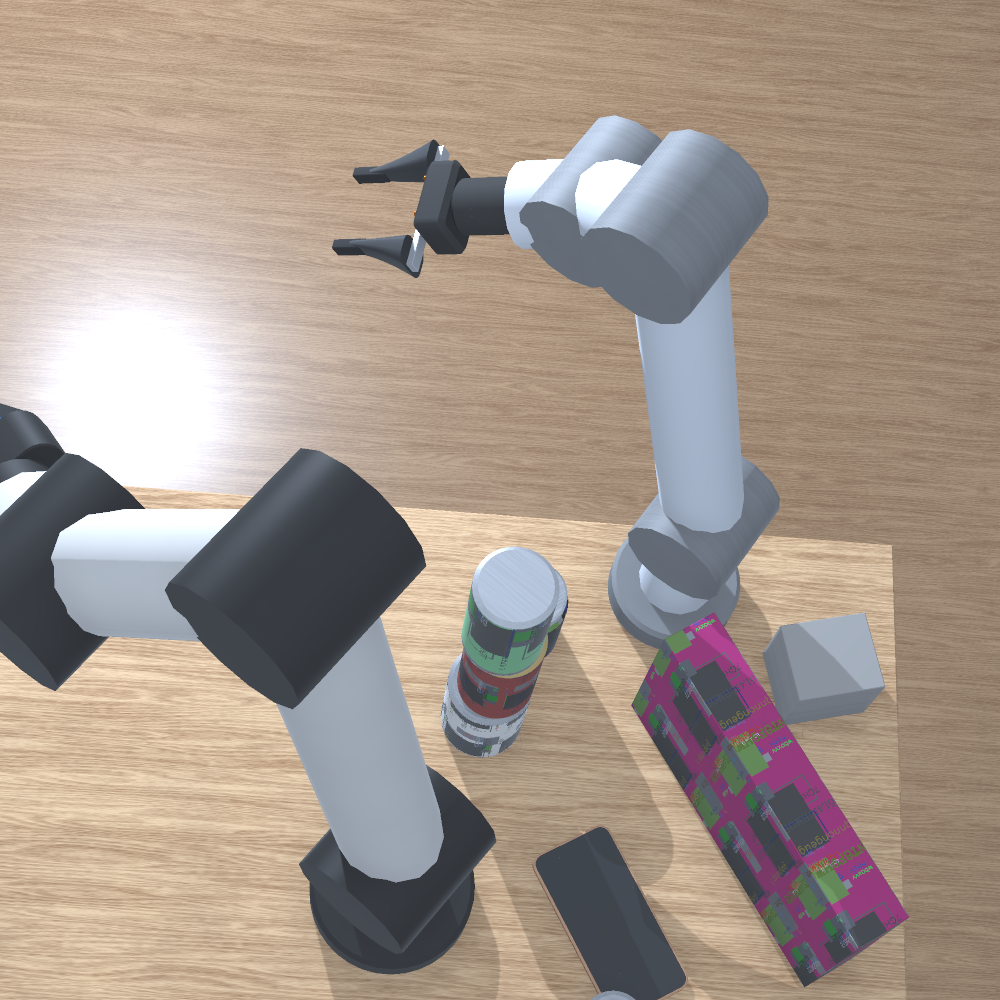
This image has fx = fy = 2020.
depth of the phone at pixel (609,917)
(A) 3.1 ft
(B) 5.8 ft
Answer: (B)
what's the real distance the can at pixel (509,610) to the phone at pixel (609,917)
(A) 0.3 ft
(B) 0.7 ft
(C) 0.2 ft
(D) 1.3 ft
Answer: (D)
Depth estimate for the can at pixel (509,610), please.
(A) 4.9 ft
(B) 7.4 ft
Answer: (A)
What distance is the box at pixel (764,802) from the camera at?
(A) 5.4 ft
(B) 3.6 ft
Answer: (A)
Pick the nearer of the spot at pixel (148,351) and the spot at pixel (622,172).
(A) the spot at pixel (622,172)
(B) the spot at pixel (148,351)
Answer: (A)
Depth reading at the spot at pixel (343,905)?
(A) 11.0 ft
(B) 5.3 ft
Answer: (B)
Can you tell if the spot at pixel (339,707) is closer to the camera than the spot at pixel (900,675)?
(A) Yes
(B) No
Answer: (A)
